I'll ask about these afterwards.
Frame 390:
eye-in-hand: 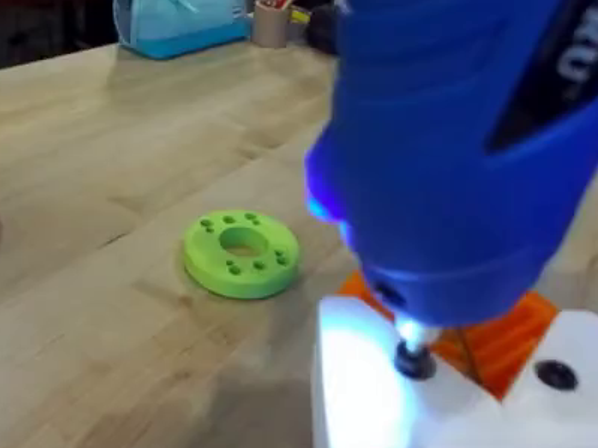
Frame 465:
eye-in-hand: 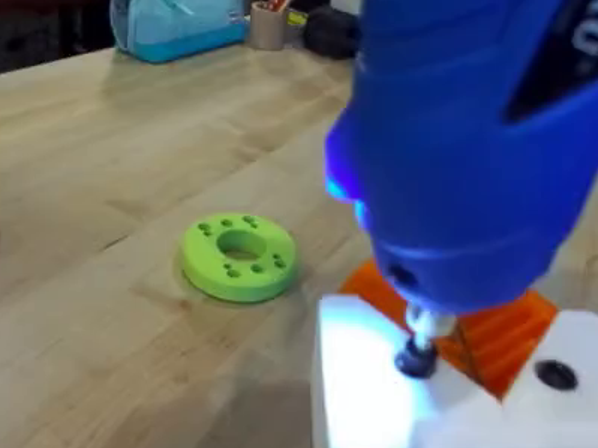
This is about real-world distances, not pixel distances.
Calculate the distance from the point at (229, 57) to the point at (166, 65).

106 millimetres

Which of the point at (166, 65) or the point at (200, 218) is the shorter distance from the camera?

the point at (200, 218)

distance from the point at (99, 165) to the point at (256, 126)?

194 millimetres

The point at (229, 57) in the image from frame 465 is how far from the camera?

798 millimetres

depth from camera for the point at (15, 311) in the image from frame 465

353 millimetres

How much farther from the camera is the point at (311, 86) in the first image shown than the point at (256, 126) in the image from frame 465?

119 millimetres

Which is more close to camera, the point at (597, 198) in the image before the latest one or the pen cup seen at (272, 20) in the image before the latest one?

the point at (597, 198) in the image before the latest one

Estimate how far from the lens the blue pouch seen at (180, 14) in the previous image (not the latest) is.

728 millimetres

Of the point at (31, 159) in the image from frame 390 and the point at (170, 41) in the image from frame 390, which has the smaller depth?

the point at (31, 159) in the image from frame 390

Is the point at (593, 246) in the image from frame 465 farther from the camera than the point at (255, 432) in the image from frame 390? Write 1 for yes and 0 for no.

1

